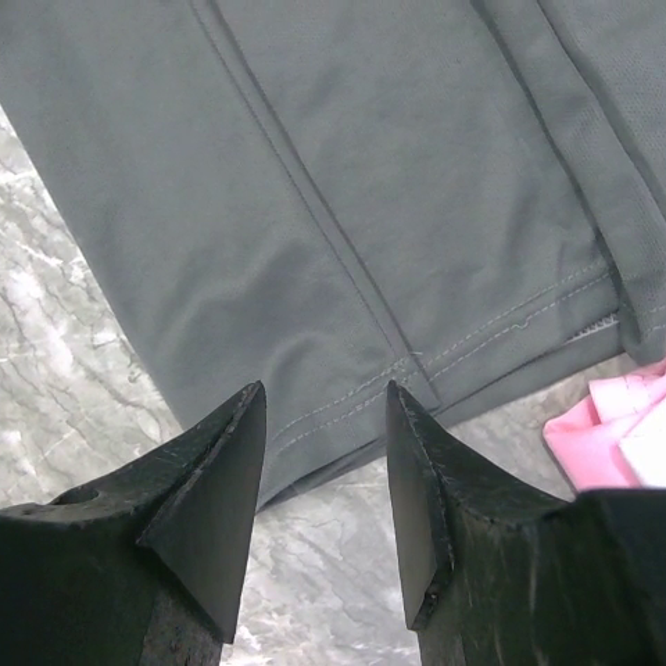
If we only count the gripper's forward direction, how far is the folded pink t-shirt seen at 665,418 from the fingertips?

0.5 inches more.

Do you need to move left to be aligned with the folded pink t-shirt seen at 665,418? True or false?

false

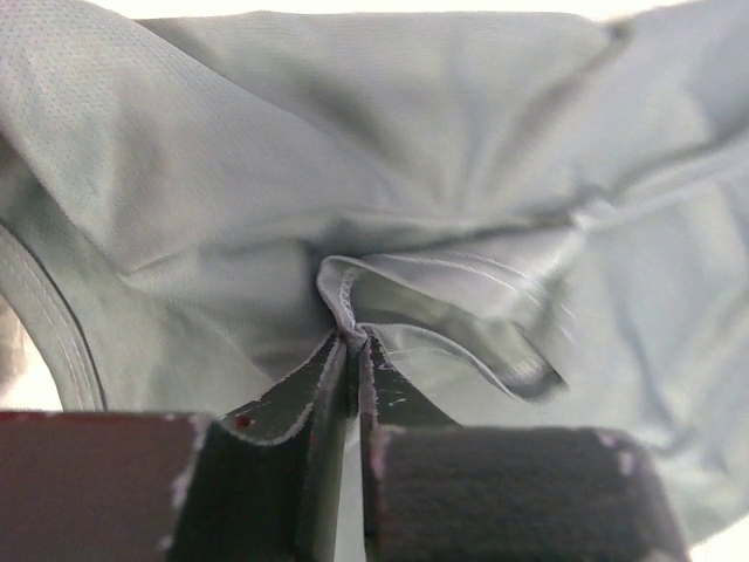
If we only count the gripper's forward direction, how far is the grey t-shirt seen at 468,152 from the fingertips?

2.5 inches more.

Do you need to move left to be aligned with the grey t-shirt seen at 468,152? True or false?

false

